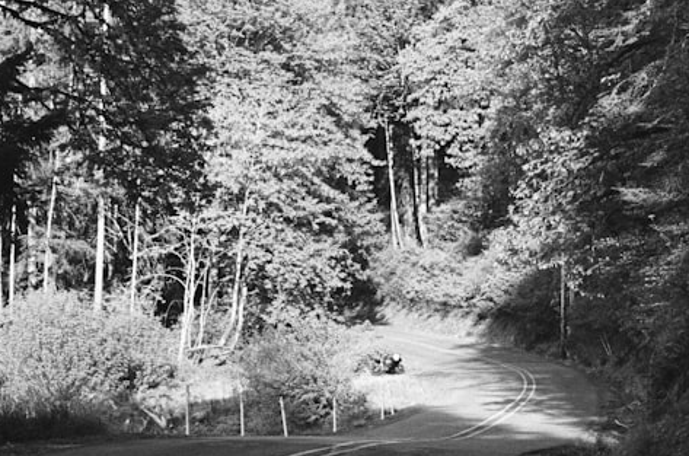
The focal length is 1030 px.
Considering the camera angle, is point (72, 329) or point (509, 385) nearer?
point (72, 329)

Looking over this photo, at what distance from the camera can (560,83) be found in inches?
878

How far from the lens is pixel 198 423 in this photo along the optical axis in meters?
31.1

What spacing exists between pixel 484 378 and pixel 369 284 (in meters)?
21.6

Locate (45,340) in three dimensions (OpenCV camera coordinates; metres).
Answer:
(-8.06, 3.03, 27.88)

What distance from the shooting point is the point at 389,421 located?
102ft

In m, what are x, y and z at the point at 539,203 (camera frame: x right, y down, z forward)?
(4.72, -0.59, 25.03)

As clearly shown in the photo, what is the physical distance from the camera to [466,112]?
168 feet

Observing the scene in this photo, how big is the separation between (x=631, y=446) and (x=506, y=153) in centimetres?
2502

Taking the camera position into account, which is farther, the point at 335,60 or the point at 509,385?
the point at 335,60

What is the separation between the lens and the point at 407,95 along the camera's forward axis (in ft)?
181

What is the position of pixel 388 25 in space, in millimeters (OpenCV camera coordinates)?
(2334, -10796, 55548)

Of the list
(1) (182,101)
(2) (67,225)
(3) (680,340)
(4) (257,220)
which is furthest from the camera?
(2) (67,225)

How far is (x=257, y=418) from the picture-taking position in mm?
31862

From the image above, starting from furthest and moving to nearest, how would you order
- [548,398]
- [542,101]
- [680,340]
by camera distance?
[548,398], [542,101], [680,340]

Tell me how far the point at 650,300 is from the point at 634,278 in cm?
224

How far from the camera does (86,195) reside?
111 ft

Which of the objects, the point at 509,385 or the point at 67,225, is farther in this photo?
the point at 67,225

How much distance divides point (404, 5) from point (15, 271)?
25.4 metres

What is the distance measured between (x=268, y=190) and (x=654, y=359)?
20480 millimetres

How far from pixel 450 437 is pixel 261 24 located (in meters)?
22.8

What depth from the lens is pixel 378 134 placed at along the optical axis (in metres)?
62.8

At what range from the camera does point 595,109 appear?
2065cm
